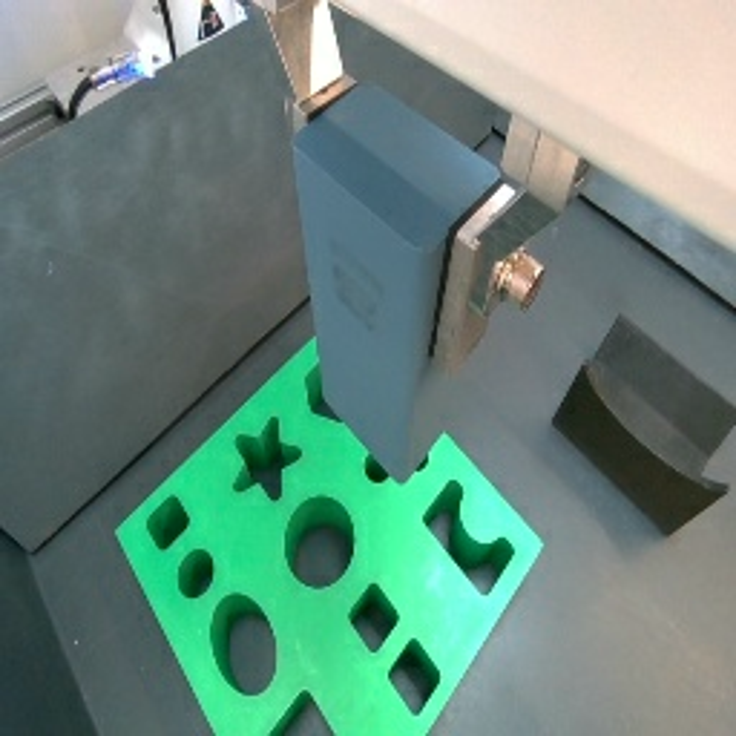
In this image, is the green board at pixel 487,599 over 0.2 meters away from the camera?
yes

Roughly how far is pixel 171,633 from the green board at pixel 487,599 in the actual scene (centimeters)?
22.1 centimeters

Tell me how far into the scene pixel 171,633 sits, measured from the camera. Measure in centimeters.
30.8 centimeters

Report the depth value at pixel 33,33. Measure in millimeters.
587 millimeters

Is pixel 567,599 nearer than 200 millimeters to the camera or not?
no

